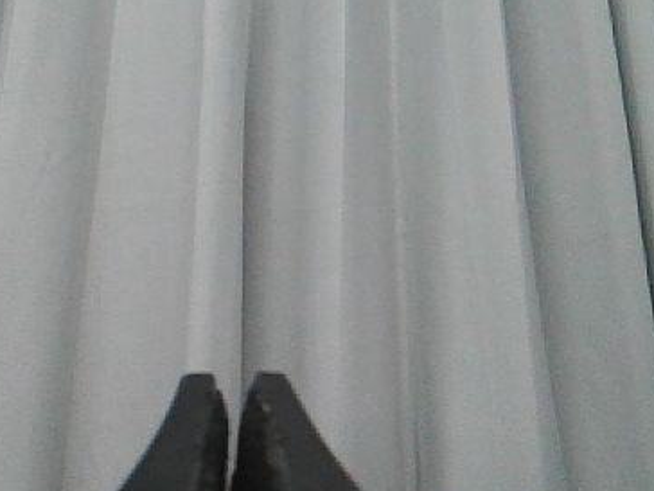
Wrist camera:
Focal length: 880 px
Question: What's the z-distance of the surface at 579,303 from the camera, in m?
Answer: approximately 0.848 m

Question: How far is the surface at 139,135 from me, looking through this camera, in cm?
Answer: approximately 76.2 cm

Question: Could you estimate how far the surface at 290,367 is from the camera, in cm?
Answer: approximately 76.7 cm

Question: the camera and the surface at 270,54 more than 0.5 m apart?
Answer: yep

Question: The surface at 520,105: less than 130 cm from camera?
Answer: yep

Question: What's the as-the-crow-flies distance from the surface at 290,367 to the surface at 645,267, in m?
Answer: approximately 0.352 m

